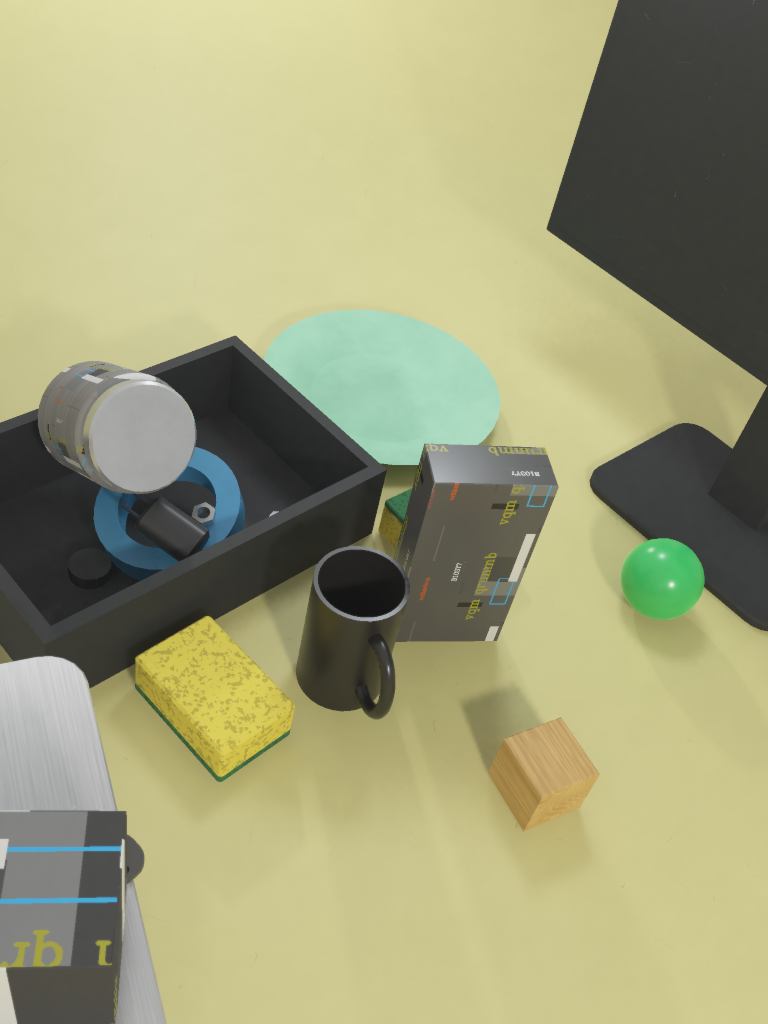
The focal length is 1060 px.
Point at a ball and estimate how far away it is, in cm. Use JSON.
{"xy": [662, 579], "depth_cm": 83.8}
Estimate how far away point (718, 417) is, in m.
1.096
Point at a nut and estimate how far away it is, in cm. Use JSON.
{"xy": [201, 509], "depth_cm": 80.5}
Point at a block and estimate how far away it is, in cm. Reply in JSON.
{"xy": [542, 773], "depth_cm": 70.4}
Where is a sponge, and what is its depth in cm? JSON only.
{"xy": [213, 697], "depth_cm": 71.5}
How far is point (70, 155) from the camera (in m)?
1.236
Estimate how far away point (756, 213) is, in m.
0.837
